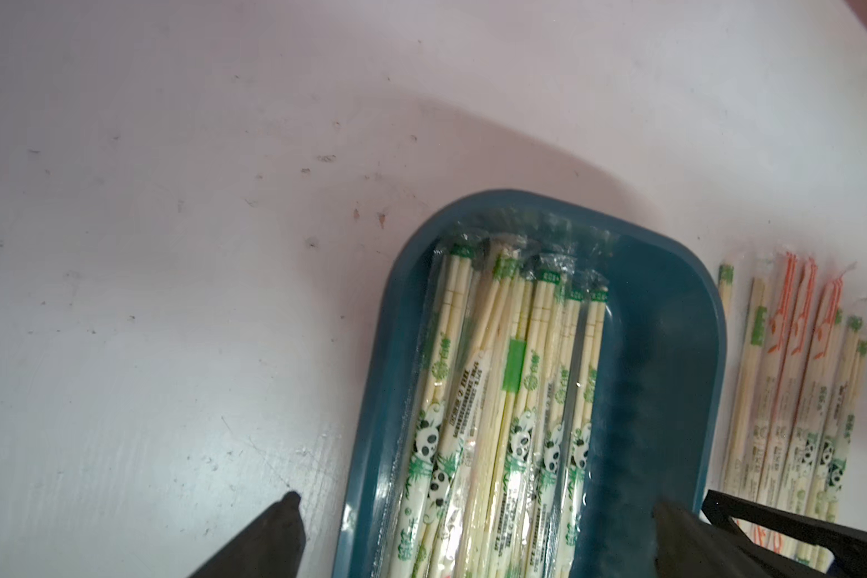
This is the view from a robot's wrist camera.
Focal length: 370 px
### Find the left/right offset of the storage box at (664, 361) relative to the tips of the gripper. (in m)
Right: 0.099 m.

